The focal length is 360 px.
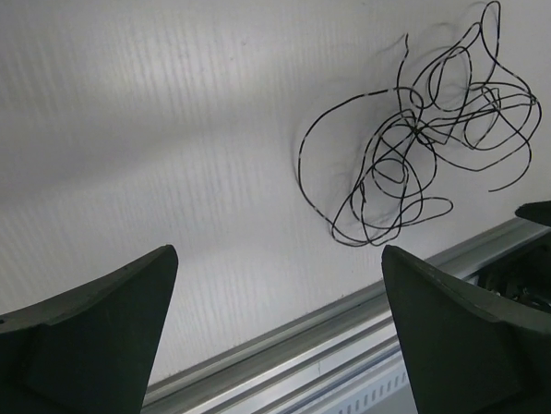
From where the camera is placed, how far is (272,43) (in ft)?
0.682

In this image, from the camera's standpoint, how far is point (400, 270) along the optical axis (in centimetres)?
12.6

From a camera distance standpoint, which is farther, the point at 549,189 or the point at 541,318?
the point at 549,189

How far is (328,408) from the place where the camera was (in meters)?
0.357

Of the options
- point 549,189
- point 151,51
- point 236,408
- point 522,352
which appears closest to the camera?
point 522,352

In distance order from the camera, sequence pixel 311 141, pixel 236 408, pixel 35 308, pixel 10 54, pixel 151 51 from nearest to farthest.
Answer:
pixel 35 308 < pixel 10 54 < pixel 151 51 < pixel 311 141 < pixel 236 408

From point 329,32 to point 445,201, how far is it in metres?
0.195

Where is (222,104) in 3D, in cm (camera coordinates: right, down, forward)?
(-3.0, -5.8, 20.6)

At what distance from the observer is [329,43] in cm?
22.4

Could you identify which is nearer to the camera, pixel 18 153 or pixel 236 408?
pixel 18 153

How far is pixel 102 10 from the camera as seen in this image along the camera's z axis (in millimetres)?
166

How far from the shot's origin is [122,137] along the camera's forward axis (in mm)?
188

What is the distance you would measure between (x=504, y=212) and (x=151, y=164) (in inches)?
14.57

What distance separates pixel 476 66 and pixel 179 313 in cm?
29.8

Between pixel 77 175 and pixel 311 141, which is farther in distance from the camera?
pixel 311 141

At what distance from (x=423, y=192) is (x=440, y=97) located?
3.13 inches

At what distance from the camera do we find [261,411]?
12.22 inches

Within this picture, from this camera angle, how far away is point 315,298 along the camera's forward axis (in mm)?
295

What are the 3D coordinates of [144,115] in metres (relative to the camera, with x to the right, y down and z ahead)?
(-0.068, -0.048, 0.189)

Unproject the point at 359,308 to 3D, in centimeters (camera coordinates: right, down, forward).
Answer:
(7.7, 9.2, 32.7)

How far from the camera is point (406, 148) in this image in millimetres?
285

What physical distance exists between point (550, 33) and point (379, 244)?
0.245 m

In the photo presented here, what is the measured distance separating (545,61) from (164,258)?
15.06 inches
